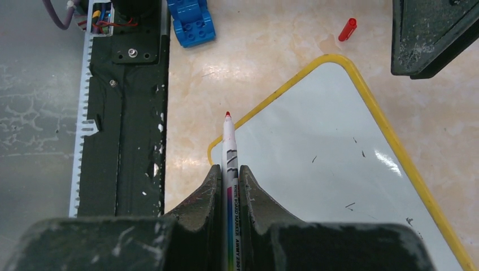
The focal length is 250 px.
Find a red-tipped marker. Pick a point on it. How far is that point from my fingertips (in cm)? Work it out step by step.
Where the fingertips would meet: at (233, 171), depth ≈ 14.9 cm
Red-tipped marker: at (349, 27), depth ≈ 33.5 cm
Forward = object depth - fingertip depth = 33.5 - 14.9 = 18.6 cm
Right of the fingertips ≈ 15.6 cm
Down from the fingertips ≈ -17.2 cm
Straight-line distance = √(forward² + right² + down²) = √(18.6² + 15.6² + (-17.2)²) = 29.8 cm
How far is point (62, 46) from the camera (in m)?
0.375
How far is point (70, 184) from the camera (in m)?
0.342
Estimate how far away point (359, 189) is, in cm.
18.1
